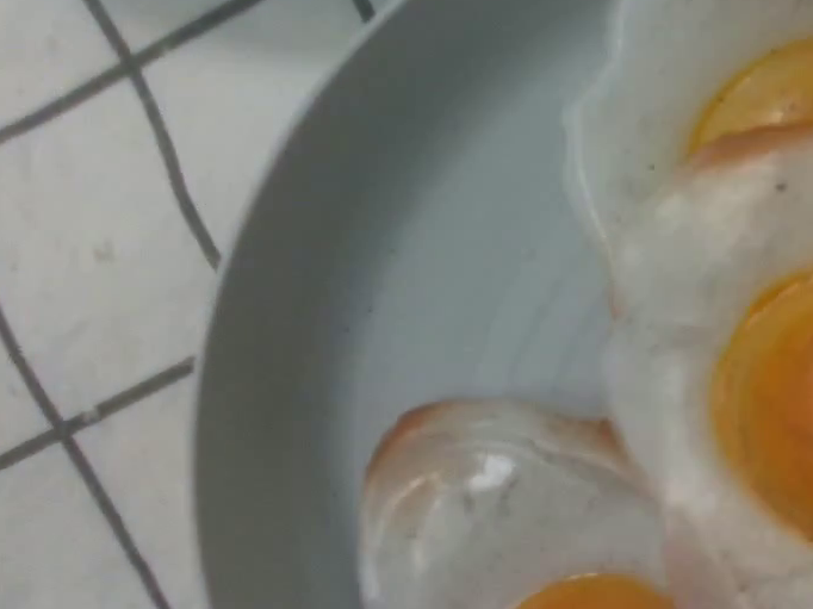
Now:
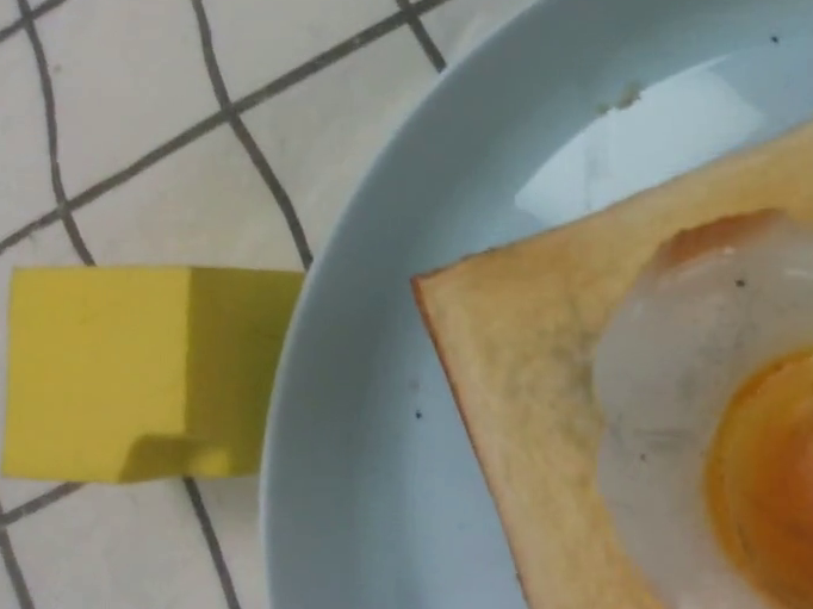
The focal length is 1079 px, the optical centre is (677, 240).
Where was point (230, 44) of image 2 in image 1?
out of view
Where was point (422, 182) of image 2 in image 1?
out of view
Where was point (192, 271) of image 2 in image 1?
out of view
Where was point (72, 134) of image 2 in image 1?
out of view
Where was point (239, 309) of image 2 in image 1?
out of view
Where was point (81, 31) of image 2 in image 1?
out of view
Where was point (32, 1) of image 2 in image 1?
out of view
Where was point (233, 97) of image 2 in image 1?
out of view
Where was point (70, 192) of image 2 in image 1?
out of view
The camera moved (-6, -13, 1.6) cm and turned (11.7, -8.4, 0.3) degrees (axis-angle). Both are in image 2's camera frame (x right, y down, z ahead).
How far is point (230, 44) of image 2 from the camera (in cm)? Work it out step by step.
Match in image 1: out of view, so can't triangulate
Depth ≈ 22.3 cm
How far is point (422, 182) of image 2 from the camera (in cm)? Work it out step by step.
Match in image 1: out of view, so can't triangulate
Depth ≈ 20.1 cm
